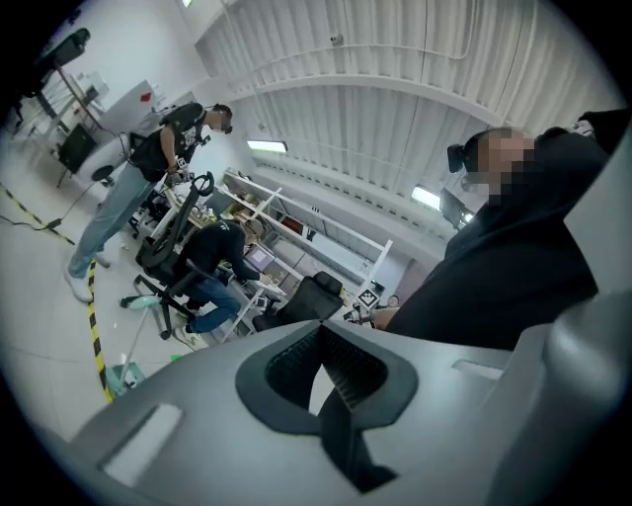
* **pixel (x=277, y=250) depth from viewpoint:** 13.5 ft
* **nearer of pixel (x=313, y=134) and pixel (x=421, y=260):** Pixel (x=313, y=134)
* **closest to lens, pixel (x=222, y=140) or pixel (x=368, y=168):** Pixel (x=368, y=168)
